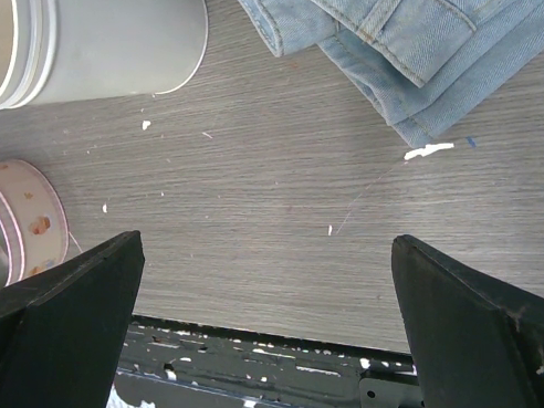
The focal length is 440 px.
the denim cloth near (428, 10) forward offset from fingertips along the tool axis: 139mm
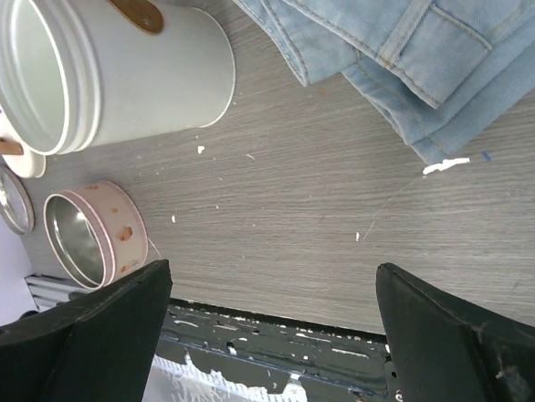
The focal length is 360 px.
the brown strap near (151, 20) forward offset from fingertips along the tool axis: 182mm
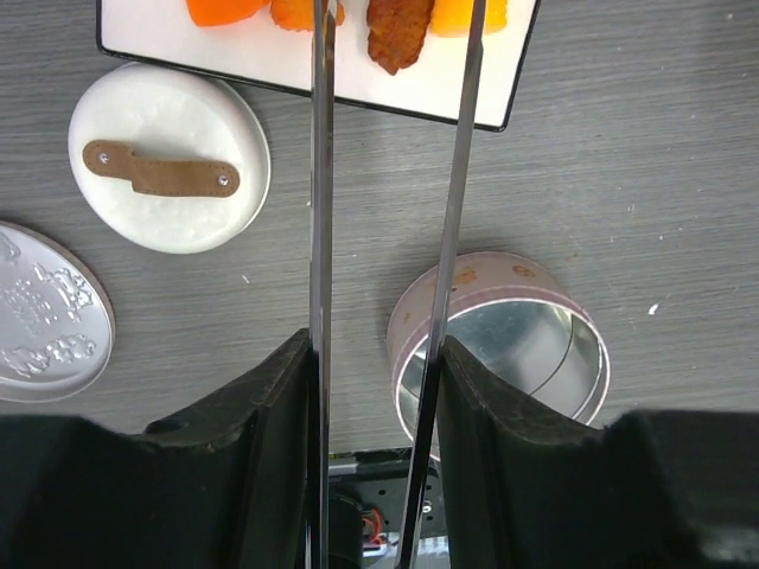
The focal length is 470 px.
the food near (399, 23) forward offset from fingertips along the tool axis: 163mm
